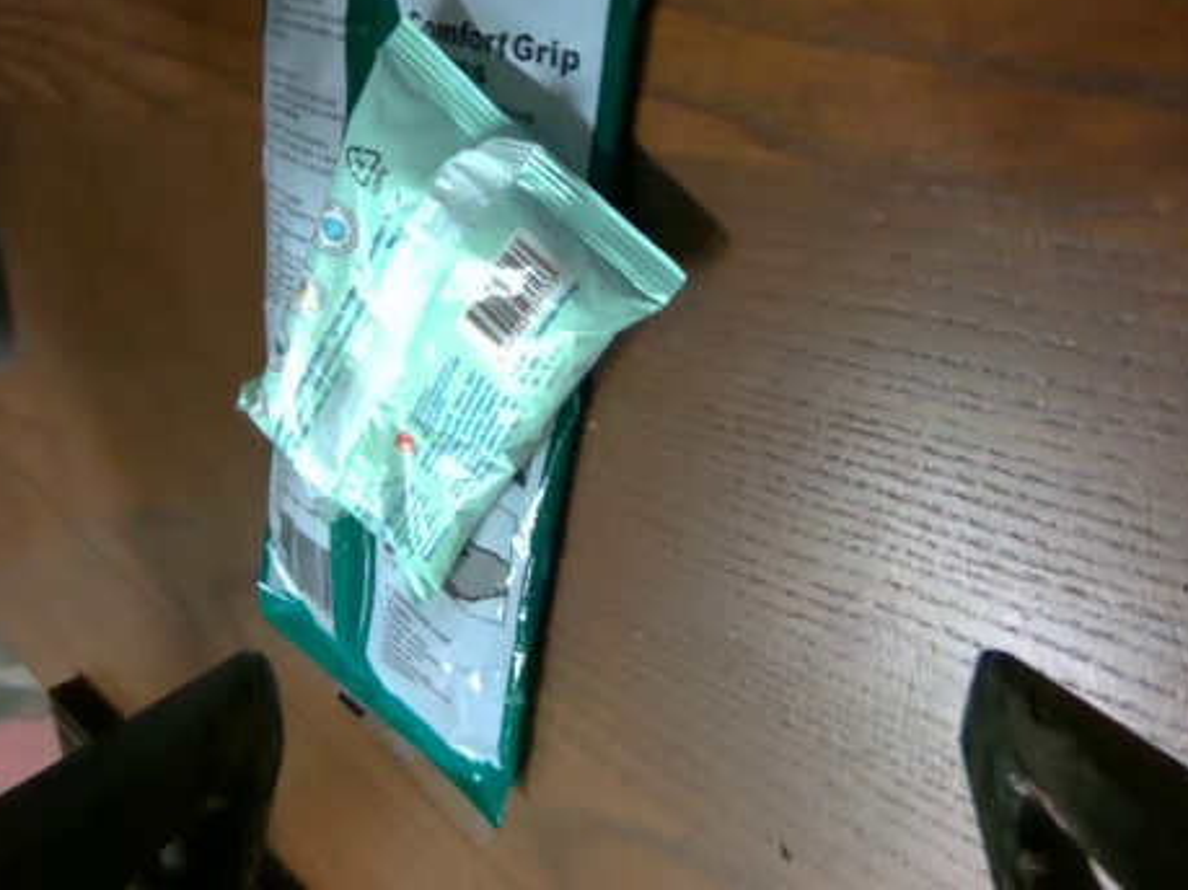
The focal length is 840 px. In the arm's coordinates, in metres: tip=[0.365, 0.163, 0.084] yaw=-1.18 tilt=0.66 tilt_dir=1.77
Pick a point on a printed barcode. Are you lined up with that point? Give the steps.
Printed barcode: pixel (526, 285)
Where the gripper would land if lowered vertically: (905, 482)
Error right in the picture ≈ -0.077 m
Error up in the picture ≈ 0.035 m
Picture right, in the arm's axes = (cos(yaw), sin(yaw)) = (cos(-1.18), sin(-1.18)) = (0.381, -0.925)
Picture up, in the arm's axes = (-sin(yaw), cos(yaw)) = (0.925, 0.381)
Move = error right × picture right + error up × picture up = -0.077 × (0.381, -0.925) + 0.035 × (0.925, 0.381) = (0.003, 0.085) m
New position = tip + move = (0.365, 0.163) + (0.003, 0.085) = (0.368, 0.248) m
Length of the move = √(0.003² + 0.085²) = 0.085 m
Lined up (within 0.02 m)? 0.085 ≥ 0.02, so no
